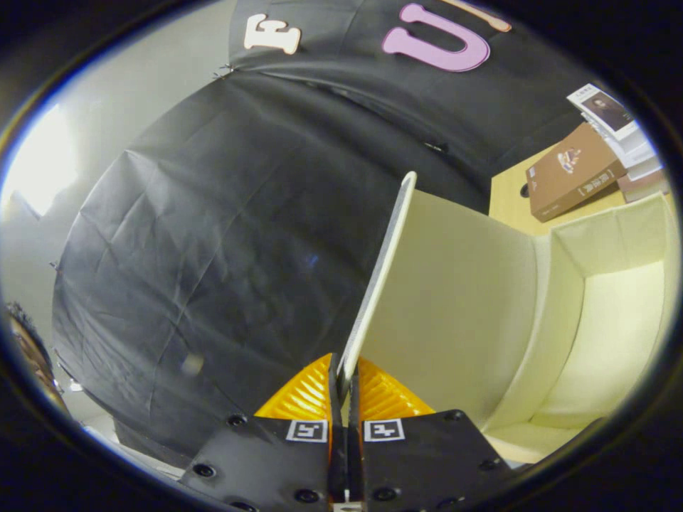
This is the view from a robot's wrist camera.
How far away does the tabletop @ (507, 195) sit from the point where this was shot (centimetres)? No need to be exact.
56 centimeters.
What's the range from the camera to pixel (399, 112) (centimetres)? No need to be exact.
72 centimeters.
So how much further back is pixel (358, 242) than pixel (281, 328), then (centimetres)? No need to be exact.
9 centimeters.
